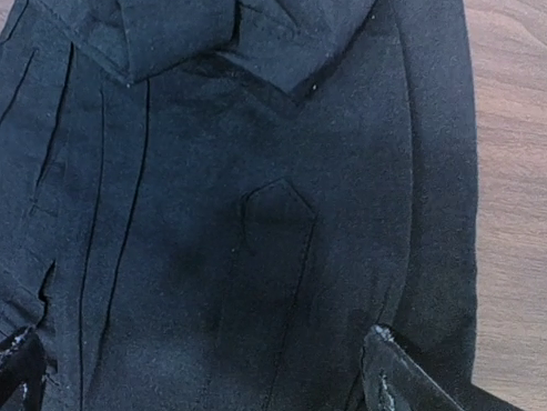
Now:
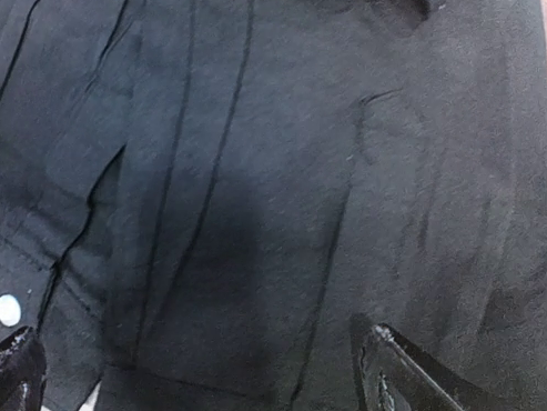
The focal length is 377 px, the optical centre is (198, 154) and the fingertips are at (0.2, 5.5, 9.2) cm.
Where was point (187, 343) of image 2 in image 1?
[117, 399]
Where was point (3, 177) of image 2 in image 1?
out of view
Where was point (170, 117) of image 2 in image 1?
[84, 233]
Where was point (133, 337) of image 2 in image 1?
[78, 395]
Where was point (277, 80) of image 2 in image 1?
[166, 190]
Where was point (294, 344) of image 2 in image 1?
[196, 404]
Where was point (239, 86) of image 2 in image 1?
[135, 200]
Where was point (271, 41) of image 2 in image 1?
[162, 154]
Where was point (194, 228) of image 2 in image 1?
[106, 318]
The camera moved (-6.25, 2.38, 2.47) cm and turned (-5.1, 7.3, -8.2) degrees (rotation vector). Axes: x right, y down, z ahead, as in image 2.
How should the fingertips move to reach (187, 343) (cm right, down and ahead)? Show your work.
In image 1: (117, 399)
Lens distortion: too large to triangulate
Depth ≈ 10.9 cm
Right of the camera ≈ -0.3 cm
Down from the camera ≈ 6.0 cm
Offset = (right, down, depth) - fingertips = (-0.3, 6.0, 10.9) - (0.2, 5.5, 9.2) = (-0.5, 0.5, 1.7) cm
Between the fingers? maybe
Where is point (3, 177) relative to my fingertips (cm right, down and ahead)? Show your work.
In image 1: out of view, so can't triangulate
Depth ≈ 13.2 cm
Right of the camera ≈ -7.5 cm
Down from the camera ≈ 0.9 cm
Offset = (right, down, depth) - fingertips = (-7.5, 0.9, 13.2) - (0.2, 5.5, 9.2) = (-7.7, -4.6, 4.0) cm
Between the fingers? no
